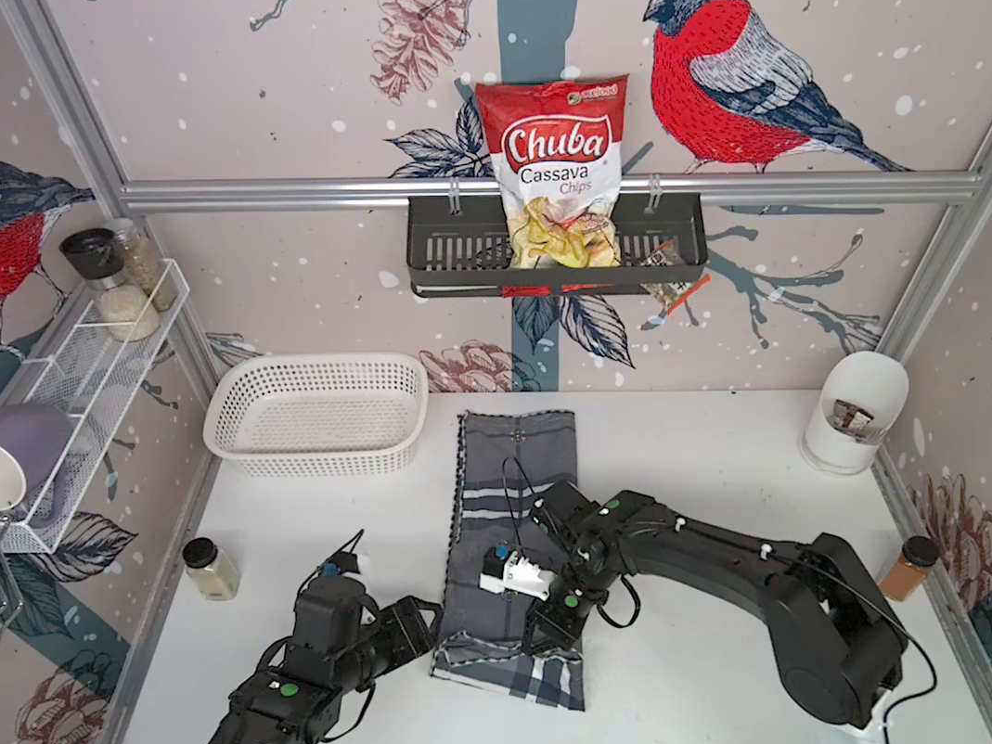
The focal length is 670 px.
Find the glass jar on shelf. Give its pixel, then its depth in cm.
(145, 267), 86.9 cm
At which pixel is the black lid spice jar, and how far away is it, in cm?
(96, 256), 79.1 cm
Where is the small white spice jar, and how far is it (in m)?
(212, 572), 0.931 m
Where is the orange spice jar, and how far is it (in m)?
(913, 568), 0.917 m
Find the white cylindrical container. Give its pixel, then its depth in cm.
(864, 393), 107.9 cm
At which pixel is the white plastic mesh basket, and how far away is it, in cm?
(321, 415), 122.1 cm
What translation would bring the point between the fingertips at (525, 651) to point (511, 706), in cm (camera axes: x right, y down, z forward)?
-1.8, 7.2, 0.3
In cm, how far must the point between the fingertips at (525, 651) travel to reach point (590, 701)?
11.1
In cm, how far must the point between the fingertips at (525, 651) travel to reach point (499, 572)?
12.7
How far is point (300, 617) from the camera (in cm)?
64.3
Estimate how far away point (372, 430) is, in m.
1.201
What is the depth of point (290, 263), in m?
1.079
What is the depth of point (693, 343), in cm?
120.3
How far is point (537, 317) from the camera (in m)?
1.166
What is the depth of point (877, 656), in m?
0.535
